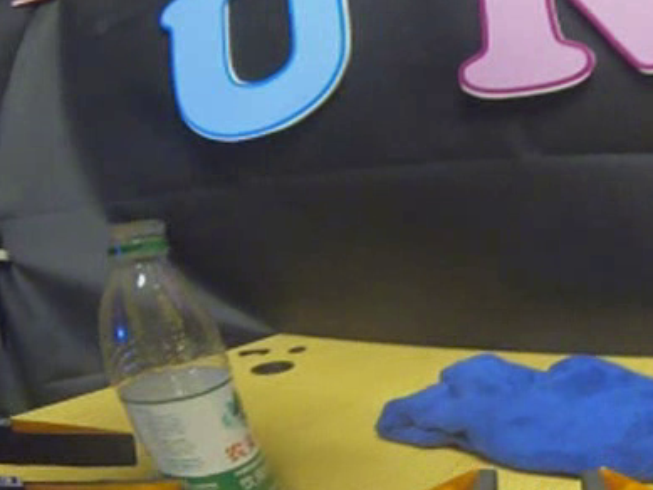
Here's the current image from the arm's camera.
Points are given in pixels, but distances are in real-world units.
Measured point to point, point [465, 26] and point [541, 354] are 14.8in apart.
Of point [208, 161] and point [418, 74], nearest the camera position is point [418, 74].
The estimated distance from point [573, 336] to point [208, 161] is 21.1in.
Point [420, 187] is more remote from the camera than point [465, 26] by 3.4in.
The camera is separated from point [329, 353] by 24.2in.
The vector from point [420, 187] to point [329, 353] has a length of 10.2in.
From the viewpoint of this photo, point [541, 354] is 18.4in away.
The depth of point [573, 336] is 17.4in.
